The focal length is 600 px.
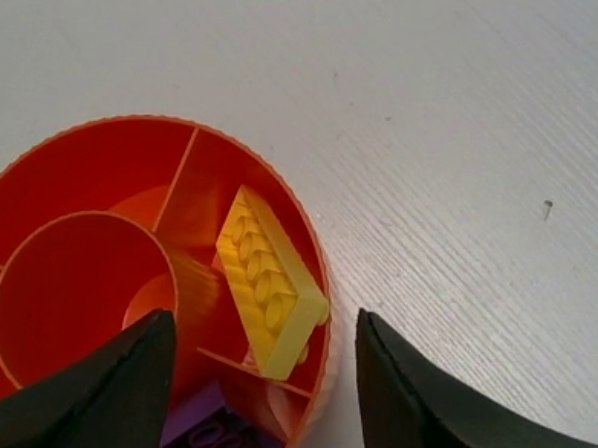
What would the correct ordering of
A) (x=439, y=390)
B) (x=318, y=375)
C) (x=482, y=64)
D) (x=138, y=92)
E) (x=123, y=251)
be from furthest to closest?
(x=138, y=92), (x=482, y=64), (x=123, y=251), (x=318, y=375), (x=439, y=390)

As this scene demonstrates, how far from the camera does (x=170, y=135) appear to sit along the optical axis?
22.9 cm

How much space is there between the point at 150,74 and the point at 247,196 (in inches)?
5.84

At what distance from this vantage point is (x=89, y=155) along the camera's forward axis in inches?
9.40

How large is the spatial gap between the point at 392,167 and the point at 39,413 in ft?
0.798

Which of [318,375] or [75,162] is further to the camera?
[75,162]

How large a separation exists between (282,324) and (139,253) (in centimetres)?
6.7

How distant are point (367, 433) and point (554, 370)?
0.181 metres

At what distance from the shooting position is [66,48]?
350 millimetres

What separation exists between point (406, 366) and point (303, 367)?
0.298ft

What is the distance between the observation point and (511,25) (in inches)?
12.34

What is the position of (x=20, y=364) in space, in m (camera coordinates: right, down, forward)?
(-0.089, 0.045, 0.187)

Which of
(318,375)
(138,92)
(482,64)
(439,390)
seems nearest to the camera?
(439,390)

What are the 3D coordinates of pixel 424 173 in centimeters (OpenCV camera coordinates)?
(6.2, -2.5, 30.0)

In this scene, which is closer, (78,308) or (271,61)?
(78,308)

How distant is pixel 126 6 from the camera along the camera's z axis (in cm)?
35.1

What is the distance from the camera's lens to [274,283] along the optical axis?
19.7cm

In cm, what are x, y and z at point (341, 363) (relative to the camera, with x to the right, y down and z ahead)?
(2.0, 6.6, 28.1)

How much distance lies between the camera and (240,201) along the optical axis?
22.8 centimetres

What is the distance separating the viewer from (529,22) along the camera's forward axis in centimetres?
31.3

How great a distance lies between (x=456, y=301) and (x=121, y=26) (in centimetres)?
24.1

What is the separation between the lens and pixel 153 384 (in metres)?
0.121

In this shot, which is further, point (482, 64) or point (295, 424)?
point (482, 64)
